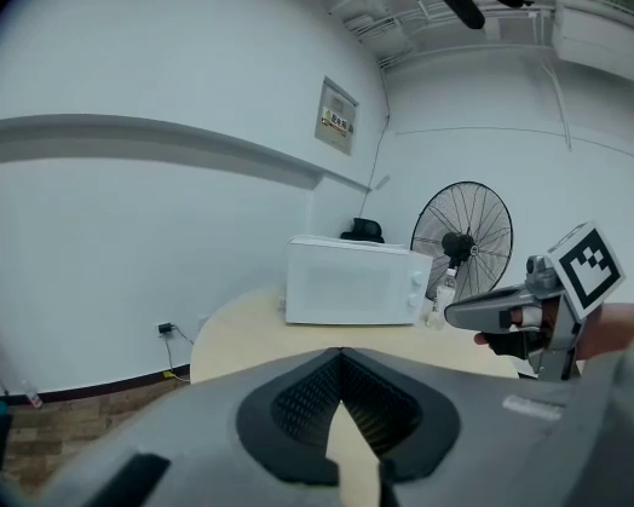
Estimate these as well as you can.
range to the point at (x=237, y=255): 1155 millimeters
depth order the point at (x=485, y=177) vs the point at (x=373, y=174) - farther: the point at (x=373, y=174)
proximity winner the point at (x=332, y=255) vs the point at (x=459, y=264): the point at (x=332, y=255)
the point at (x=332, y=255) → the point at (x=373, y=174) length: 1590 millimeters
range to the point at (x=318, y=125): 1220 millimeters
